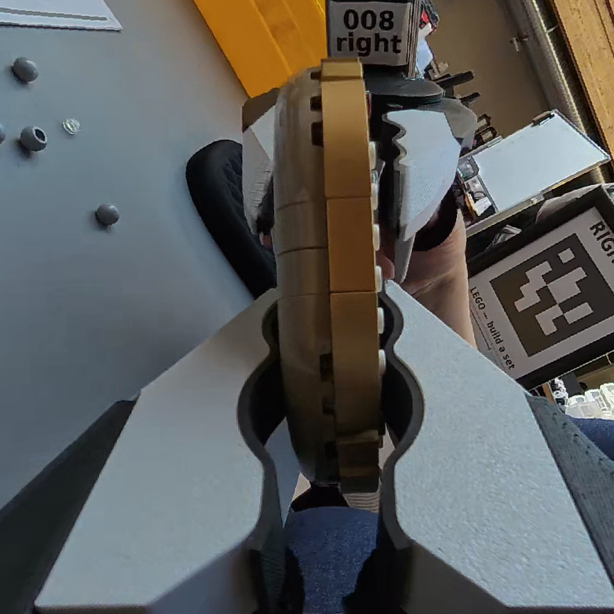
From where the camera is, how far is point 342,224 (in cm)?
9.5

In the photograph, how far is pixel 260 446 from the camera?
0.279 ft

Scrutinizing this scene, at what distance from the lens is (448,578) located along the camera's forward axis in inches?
2.54

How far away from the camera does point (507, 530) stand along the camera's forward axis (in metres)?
0.07

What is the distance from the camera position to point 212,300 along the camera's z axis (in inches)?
13.01

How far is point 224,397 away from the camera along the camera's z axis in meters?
0.10

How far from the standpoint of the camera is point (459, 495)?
0.07 m

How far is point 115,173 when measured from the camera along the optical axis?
0.30 metres

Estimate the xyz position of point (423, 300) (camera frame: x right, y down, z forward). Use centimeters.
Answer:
(7.3, -0.3, 33.6)

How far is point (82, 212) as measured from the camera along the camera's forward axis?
263 mm
